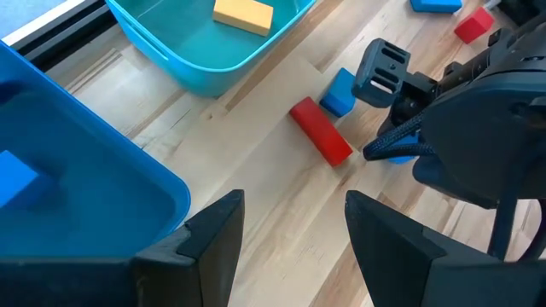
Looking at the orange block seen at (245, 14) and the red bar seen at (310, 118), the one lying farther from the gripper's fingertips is the orange block.
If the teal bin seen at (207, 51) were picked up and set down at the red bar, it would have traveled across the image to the right.
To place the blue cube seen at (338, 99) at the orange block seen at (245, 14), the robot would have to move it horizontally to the left in the image.
